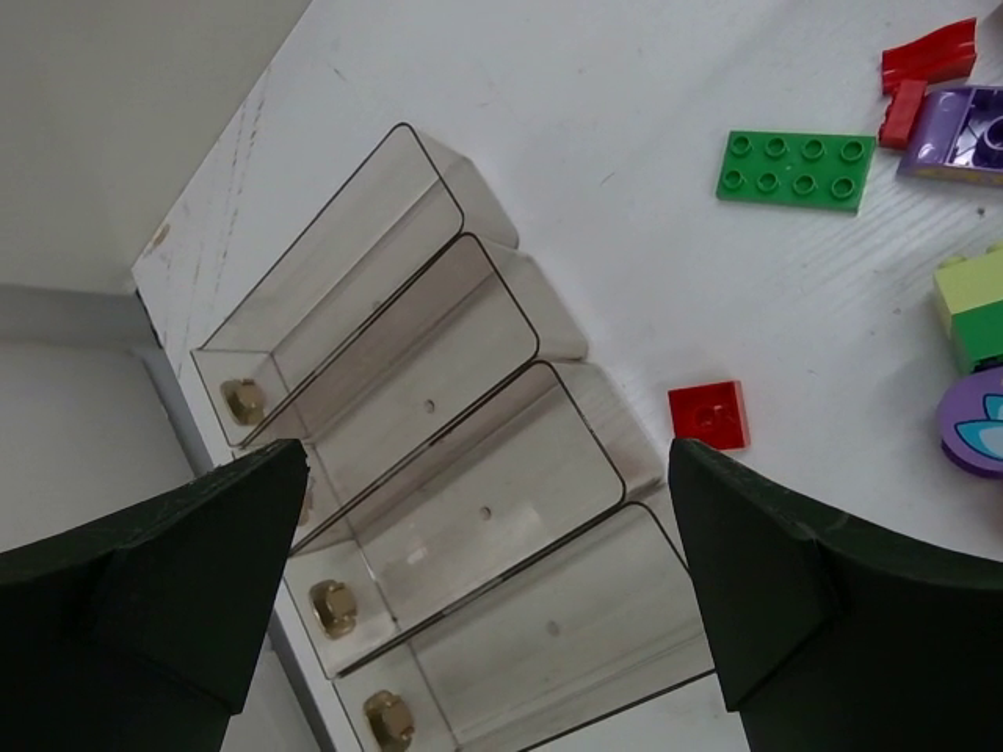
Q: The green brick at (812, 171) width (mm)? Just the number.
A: 33
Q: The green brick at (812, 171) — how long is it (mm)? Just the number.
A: 62
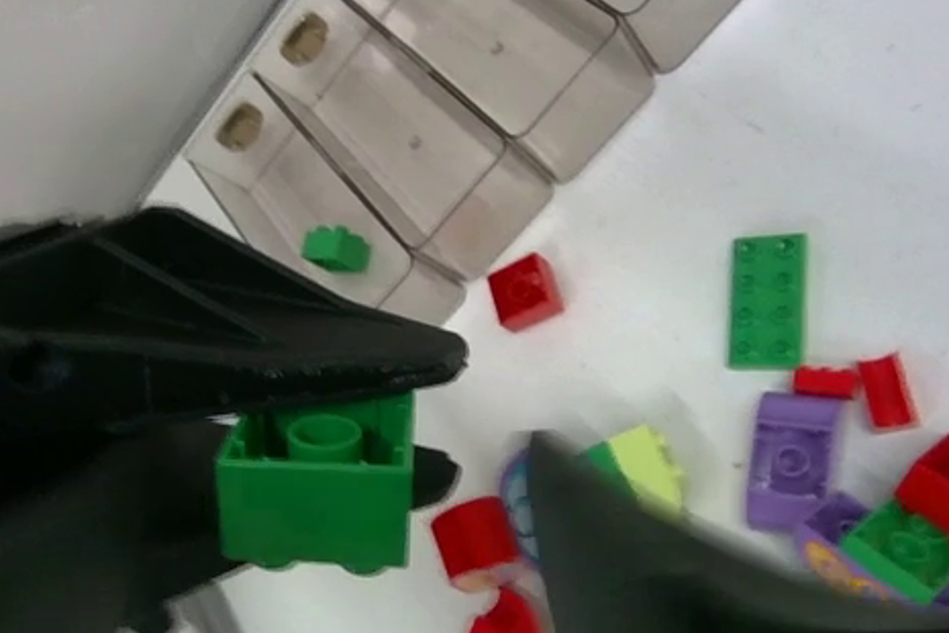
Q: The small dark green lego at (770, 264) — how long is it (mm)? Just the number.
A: 61
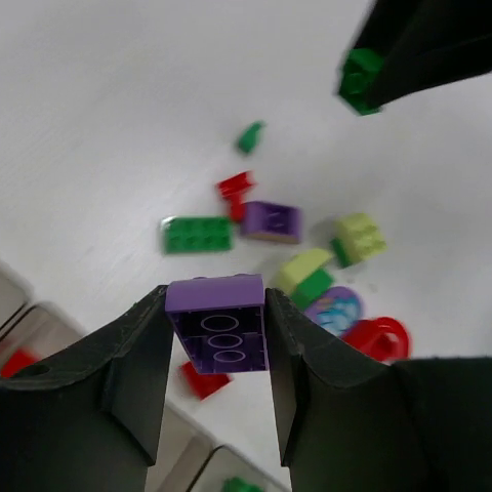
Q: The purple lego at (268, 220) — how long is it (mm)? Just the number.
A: 53
